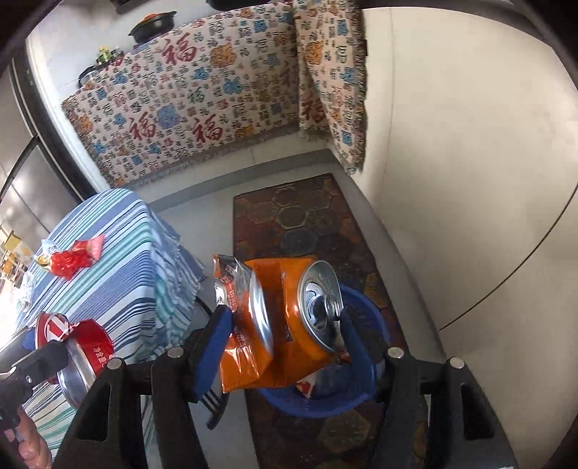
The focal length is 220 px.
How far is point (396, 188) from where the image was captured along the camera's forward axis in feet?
1.613

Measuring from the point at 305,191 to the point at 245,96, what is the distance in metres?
0.472

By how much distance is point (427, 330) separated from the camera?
516 mm

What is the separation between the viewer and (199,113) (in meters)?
0.662

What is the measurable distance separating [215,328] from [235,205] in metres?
0.920

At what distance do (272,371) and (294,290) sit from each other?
4.8 centimetres

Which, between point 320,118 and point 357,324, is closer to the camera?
point 357,324

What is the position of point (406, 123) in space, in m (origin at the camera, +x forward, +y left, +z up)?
(0.356, -0.253, 0.264)

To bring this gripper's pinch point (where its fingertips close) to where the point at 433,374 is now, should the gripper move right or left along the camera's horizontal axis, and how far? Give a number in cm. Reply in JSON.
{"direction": "right", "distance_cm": 5.2}

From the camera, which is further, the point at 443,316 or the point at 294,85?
the point at 294,85

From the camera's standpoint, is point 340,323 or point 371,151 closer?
point 340,323

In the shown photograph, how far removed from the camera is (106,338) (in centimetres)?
17.7

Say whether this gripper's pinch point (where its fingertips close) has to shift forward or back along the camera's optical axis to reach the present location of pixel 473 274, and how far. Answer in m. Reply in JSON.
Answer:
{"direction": "forward", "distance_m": 0.157}

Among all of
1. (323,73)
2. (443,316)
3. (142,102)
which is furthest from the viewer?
(142,102)

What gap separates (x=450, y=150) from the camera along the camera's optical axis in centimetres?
26.6

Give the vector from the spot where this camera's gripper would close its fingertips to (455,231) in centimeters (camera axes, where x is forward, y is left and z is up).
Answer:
(18.7, -31.2, 7.0)

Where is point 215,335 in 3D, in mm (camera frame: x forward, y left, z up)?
(83, 29, -36)

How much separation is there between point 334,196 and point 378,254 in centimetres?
32.3

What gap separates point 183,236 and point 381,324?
851 mm

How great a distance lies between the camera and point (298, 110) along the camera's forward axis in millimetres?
748

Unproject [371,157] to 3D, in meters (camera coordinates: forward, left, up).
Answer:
(0.566, -0.251, 0.267)

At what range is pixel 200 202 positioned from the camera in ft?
3.326

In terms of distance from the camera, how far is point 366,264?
0.679 meters

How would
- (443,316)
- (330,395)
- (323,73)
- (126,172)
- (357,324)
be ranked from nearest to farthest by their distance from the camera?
(357,324)
(443,316)
(330,395)
(323,73)
(126,172)

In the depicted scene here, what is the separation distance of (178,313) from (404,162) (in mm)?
579

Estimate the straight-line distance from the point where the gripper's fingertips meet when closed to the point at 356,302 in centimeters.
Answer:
29.9

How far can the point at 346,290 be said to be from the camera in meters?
0.386
